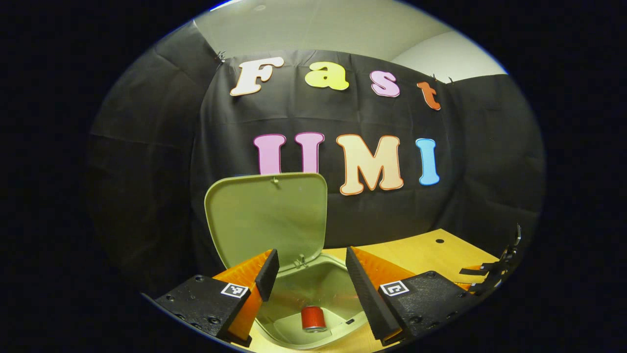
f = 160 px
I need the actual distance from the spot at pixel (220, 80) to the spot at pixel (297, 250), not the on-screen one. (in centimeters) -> Somewhere around 96.9 cm.
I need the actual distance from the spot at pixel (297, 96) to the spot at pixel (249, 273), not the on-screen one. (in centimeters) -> Somewhere around 73.6 cm.
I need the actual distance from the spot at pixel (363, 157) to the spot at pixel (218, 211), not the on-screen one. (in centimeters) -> Somewhere around 62.4 cm.
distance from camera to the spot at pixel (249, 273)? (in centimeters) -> It's 8.5 cm away.
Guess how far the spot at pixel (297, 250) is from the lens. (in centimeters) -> Approximately 23.3 cm.
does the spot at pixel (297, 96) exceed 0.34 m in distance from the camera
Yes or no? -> yes
